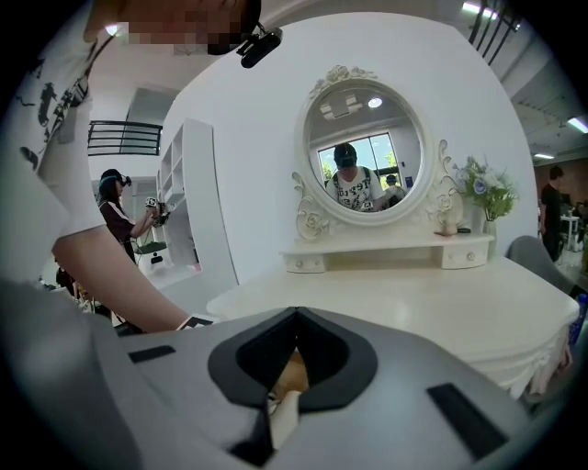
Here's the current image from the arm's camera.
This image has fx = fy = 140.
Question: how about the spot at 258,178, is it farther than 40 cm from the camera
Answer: Yep.

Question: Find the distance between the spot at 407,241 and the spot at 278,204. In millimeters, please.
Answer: 563 mm.

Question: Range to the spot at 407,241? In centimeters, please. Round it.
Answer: 35 cm.

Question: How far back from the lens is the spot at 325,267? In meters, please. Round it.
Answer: 0.48 m.

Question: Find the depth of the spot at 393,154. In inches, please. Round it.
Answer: 17 in.

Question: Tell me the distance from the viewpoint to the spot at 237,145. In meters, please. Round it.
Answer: 0.75 m.

